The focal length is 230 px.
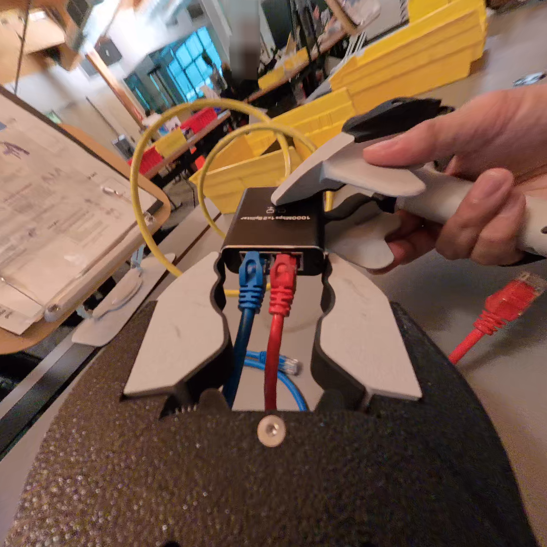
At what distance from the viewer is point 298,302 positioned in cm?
26.3

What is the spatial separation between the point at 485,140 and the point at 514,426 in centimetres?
15.5

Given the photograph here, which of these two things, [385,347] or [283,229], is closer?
[385,347]

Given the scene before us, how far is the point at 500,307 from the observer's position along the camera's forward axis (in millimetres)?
131

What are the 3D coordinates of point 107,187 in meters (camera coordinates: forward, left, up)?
(0.402, 0.291, 0.151)

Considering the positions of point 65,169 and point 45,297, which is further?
point 65,169

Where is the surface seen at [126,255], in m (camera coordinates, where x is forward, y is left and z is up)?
(0.387, 0.248, 0.031)

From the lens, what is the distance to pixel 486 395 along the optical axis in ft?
0.47

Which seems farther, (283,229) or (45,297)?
(45,297)

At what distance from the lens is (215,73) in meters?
3.92

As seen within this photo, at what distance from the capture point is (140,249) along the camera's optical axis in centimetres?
47.0

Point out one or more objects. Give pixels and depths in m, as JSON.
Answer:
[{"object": "black switch", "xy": [275, 228], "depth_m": 0.122}, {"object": "red plug", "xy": [282, 278], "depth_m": 0.109}, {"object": "grey table", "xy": [504, 387], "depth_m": 0.141}, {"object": "blue plug", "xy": [251, 275], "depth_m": 0.113}]

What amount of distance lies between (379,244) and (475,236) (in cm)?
4.7

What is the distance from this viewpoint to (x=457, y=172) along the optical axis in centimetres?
13.8

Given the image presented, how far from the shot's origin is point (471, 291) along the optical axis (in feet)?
0.61

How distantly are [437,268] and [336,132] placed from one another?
37.9 cm

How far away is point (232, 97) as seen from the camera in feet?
11.18

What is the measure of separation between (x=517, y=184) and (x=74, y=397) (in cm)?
21.5
